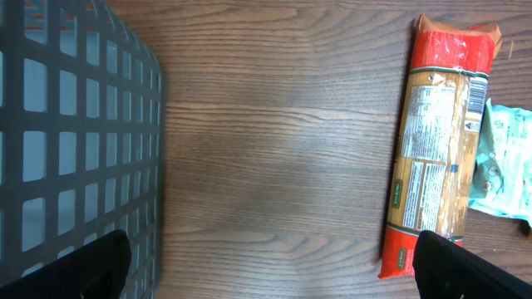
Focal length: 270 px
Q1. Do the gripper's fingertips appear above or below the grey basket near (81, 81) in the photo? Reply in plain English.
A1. The gripper's fingertips appear below the grey basket near (81, 81) in the photo.

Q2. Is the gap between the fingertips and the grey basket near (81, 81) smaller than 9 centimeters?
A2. No

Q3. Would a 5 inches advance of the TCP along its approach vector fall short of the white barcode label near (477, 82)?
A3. Yes

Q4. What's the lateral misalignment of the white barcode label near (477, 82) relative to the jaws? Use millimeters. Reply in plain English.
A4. The left-right offset of the white barcode label near (477, 82) with respect to the end effector is 228 millimeters right.

